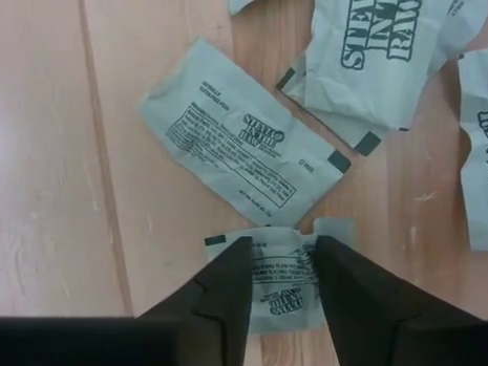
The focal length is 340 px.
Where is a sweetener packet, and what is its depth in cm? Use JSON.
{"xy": [225, 129], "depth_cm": 10.3}
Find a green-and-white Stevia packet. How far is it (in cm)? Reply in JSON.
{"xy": [372, 46], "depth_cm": 9.1}
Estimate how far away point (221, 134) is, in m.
0.10
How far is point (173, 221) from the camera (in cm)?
11.2
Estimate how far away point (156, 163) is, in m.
0.11
